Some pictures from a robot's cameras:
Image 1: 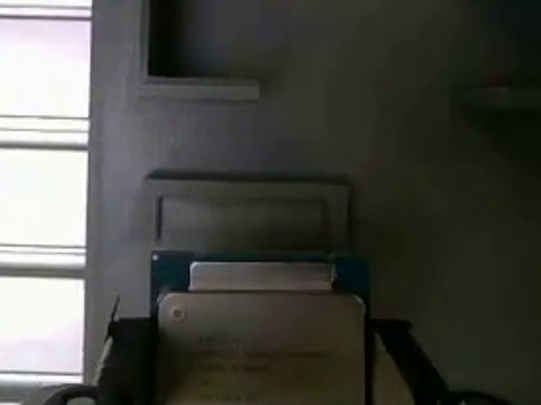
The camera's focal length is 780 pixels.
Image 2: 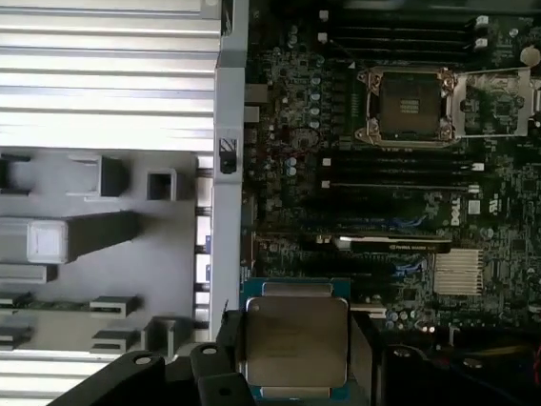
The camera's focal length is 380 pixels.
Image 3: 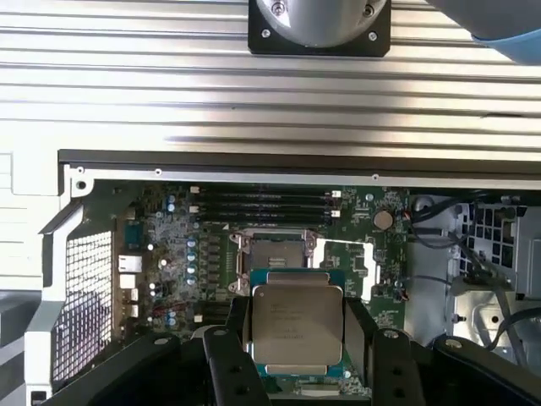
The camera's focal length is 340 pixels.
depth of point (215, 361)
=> 9.4 cm
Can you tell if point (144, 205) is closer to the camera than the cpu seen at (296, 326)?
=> no
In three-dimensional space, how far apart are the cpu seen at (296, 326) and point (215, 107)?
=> 29.0 cm
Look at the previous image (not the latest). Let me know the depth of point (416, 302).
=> 36.8 cm
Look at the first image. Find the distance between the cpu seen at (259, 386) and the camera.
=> 16.2 cm
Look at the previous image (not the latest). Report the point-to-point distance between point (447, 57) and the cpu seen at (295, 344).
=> 32.6 cm
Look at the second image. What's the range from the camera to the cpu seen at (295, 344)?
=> 15.6 cm
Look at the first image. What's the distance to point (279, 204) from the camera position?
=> 22.0 cm
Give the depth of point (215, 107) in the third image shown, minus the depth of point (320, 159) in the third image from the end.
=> 14.8 cm
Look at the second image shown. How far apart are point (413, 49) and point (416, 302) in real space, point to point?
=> 24.5 cm
